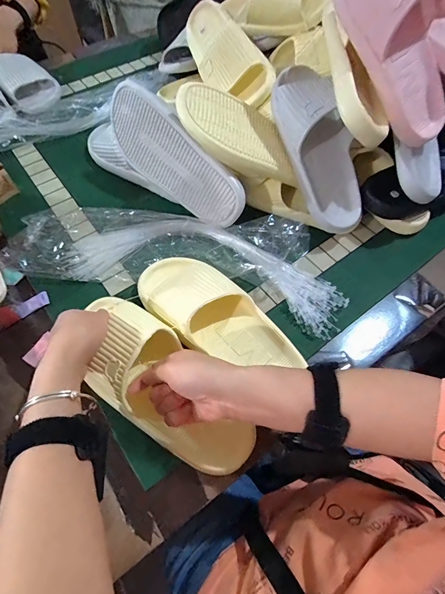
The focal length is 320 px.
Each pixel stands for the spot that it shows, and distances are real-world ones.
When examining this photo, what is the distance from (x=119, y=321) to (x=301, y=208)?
341 mm

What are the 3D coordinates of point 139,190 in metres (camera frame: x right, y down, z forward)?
(-0.145, -0.186, 0.548)

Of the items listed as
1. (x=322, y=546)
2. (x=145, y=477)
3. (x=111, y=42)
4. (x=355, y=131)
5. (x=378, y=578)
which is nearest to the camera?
(x=378, y=578)

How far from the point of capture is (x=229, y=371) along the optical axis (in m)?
0.277

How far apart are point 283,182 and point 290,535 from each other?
1.492ft

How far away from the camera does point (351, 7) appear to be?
14.36 inches

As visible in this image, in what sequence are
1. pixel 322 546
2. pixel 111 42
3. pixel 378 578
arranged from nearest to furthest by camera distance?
pixel 378 578, pixel 322 546, pixel 111 42

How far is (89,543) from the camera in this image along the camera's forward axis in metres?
0.192

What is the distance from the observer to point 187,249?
0.476 metres

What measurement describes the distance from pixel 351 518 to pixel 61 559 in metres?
0.285

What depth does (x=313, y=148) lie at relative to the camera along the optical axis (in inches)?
18.12

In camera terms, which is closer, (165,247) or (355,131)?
(355,131)

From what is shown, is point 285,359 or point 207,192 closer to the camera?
point 285,359

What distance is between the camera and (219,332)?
15.95 inches

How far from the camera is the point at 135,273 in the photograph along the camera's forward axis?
18.41 inches

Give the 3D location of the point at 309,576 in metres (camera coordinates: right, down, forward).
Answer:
(0.079, 0.253, 0.285)

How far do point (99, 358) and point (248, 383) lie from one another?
17.8cm

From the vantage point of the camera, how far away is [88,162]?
1.929ft

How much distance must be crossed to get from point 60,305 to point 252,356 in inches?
10.77

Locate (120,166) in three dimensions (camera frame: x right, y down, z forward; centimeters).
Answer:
(-18.0, -22.9, 55.4)

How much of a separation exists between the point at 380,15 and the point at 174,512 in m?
0.590

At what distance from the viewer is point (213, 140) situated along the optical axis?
41.6cm
